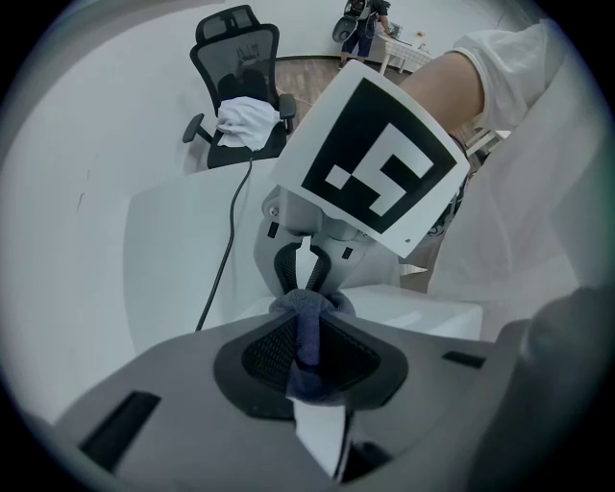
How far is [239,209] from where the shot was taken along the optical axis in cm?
37.6

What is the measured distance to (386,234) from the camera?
0.10 meters

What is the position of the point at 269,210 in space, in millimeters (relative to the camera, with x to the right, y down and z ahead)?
(-31, -27, 114)

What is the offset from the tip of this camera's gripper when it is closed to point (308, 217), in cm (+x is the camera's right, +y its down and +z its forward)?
(-0.7, -7.1, -1.0)

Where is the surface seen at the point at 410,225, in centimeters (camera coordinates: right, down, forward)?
(7.2, -1.3, 8.8)

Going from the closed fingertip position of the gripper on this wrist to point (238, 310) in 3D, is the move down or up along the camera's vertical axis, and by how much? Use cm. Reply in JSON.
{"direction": "down", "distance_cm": 12.7}

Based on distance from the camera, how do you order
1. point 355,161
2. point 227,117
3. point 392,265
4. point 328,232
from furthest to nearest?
point 227,117, point 392,265, point 328,232, point 355,161

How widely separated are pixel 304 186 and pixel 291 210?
0.02m

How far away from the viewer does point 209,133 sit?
2.597ft

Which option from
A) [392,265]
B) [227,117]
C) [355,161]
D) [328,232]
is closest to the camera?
[355,161]

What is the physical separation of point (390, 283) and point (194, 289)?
554 millimetres

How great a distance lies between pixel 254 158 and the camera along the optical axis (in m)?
0.74

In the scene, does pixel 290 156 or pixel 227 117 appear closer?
pixel 290 156

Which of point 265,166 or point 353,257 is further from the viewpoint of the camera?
point 265,166

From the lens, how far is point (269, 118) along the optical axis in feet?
2.33

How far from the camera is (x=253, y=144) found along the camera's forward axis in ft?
2.41

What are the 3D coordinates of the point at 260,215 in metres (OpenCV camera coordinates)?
(-0.124, -0.074, 0.374)

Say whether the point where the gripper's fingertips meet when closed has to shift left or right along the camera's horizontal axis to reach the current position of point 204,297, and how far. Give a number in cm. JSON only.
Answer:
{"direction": "left", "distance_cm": 30.1}

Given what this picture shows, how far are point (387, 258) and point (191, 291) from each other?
0.56 m

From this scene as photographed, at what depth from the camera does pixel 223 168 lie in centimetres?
39.2

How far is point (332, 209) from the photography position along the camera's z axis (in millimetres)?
94

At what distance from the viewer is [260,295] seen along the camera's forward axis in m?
0.35

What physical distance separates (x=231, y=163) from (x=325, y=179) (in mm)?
896

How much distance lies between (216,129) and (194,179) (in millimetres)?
714

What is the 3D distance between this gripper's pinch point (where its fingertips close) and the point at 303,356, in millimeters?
43

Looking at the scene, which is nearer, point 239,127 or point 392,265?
point 392,265

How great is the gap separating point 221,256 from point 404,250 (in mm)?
407
